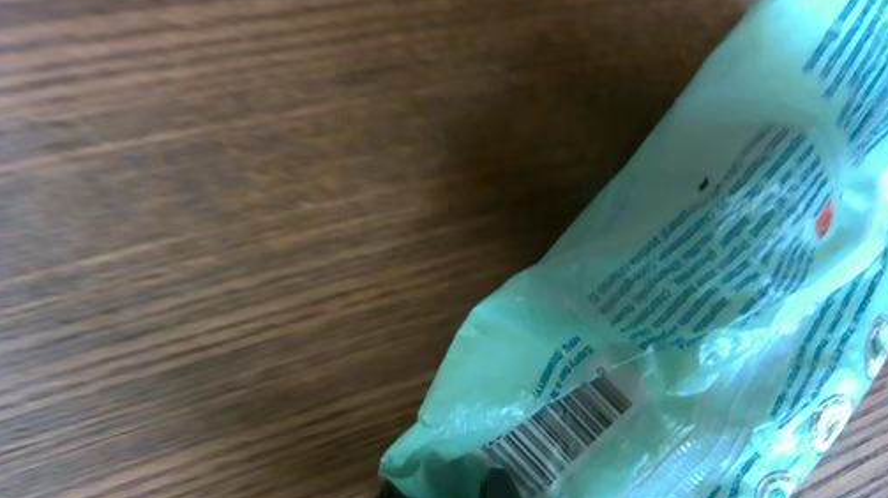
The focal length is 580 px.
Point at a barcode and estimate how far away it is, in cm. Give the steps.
Position in the image: (537, 451)
Edges: (510, 473), (606, 377)
Size in the image = √((606 − 510)² + (473 − 377)²) = 136 px
Real size ≈ 2.0 cm
Depth = focal length × real size / size in the image = 580 × 2.0 / 136 = 8.5 cm
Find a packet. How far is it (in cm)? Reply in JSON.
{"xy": [662, 366], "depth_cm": 8.5}
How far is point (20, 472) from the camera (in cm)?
8.6
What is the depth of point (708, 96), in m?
0.081
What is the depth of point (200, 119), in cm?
8.5
